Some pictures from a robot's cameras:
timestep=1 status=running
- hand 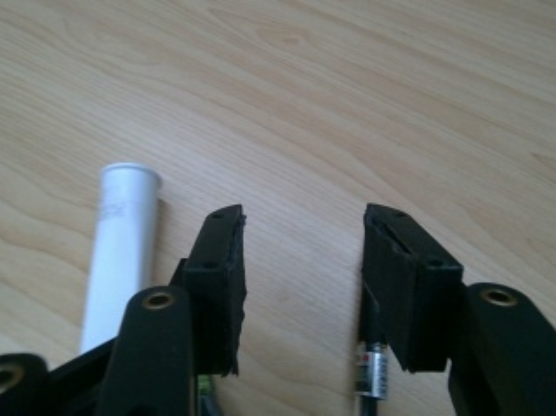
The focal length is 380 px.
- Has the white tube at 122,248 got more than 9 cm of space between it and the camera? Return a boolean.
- true
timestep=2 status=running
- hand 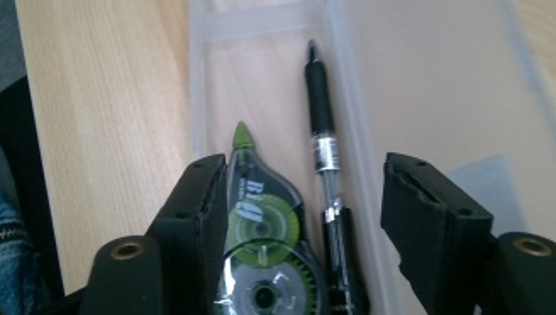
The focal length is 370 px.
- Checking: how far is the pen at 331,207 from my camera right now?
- 16.1 cm
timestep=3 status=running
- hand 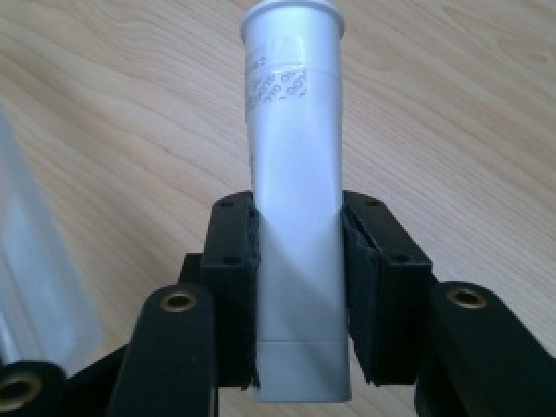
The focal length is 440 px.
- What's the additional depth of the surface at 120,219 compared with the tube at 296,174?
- 10.7 cm
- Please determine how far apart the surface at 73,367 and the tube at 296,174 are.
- 13.8 cm
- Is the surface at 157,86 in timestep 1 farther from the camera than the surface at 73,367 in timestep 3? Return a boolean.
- true
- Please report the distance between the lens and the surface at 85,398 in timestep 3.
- 6.1 cm
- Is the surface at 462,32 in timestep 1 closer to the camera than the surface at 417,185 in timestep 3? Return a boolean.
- false
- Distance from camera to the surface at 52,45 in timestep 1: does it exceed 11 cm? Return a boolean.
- true
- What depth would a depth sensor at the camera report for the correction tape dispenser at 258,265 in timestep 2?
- 15.0 cm
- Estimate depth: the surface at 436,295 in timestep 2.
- 7.3 cm
